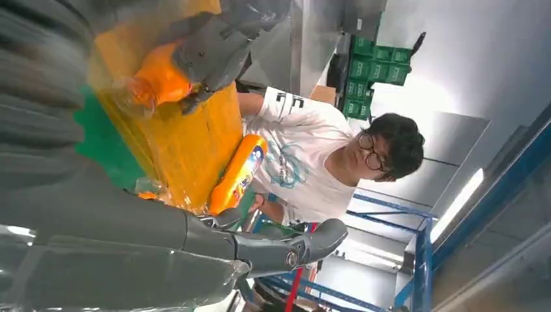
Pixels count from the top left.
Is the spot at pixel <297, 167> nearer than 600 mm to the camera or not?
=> No
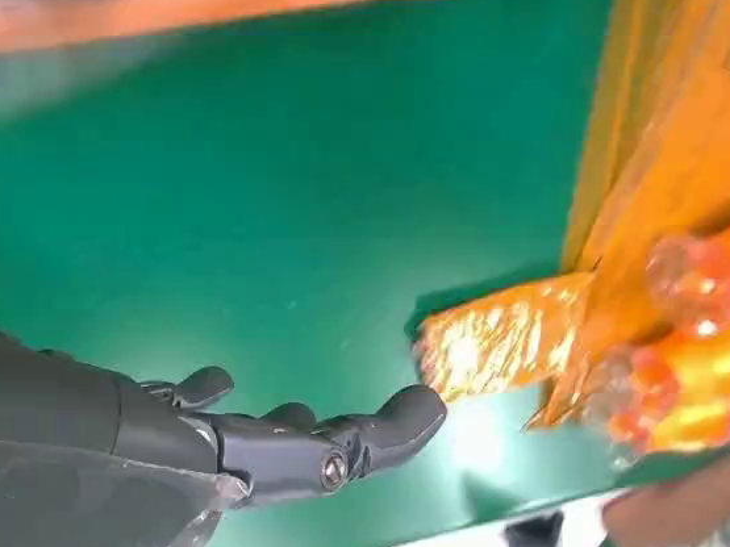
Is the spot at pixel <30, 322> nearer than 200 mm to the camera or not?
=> No
